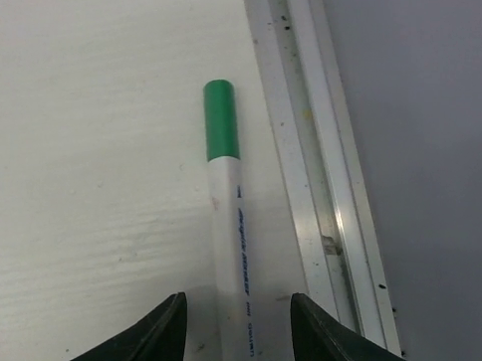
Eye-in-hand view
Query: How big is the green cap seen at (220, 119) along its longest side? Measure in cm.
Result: I make the green cap seen at (220, 119) about 3.0 centimetres.
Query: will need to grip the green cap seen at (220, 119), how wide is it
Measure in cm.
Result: About 1.2 centimetres, judging by the image.
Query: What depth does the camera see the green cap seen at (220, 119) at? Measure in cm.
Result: I'd say 15.1 centimetres.
